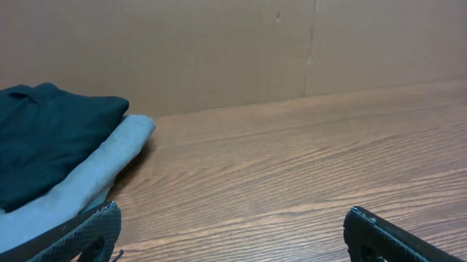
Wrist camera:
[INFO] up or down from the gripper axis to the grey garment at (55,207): down
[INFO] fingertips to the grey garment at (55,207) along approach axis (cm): 12.6
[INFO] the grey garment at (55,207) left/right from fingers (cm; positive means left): +19.8
